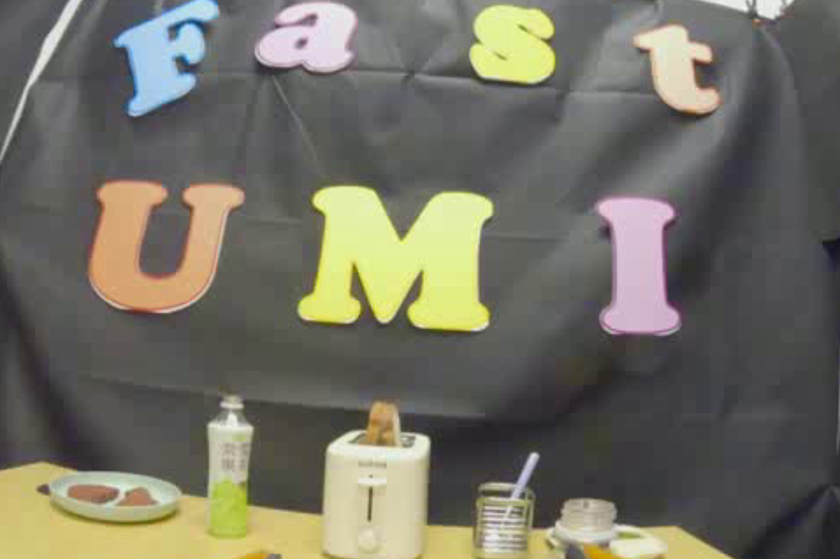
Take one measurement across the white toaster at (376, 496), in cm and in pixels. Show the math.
Real span ≈ 11.8 cm
Edge pixels: (324, 494), (426, 499)
Apparent span = sqrt((426 - 324)^2 + (499 - 494)^2) = 102 px
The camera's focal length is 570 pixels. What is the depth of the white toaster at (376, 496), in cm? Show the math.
Distance = focal length * real span / apparent span = 570 * 11.8 / 102 = 65.9 cm
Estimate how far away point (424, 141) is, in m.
1.045
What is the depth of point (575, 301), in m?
0.962
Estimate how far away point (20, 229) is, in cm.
95.3
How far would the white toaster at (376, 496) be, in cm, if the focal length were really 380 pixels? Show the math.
Distance = focal length * real span / apparent span = 380 * 11.8 / 102 = 44.0 cm
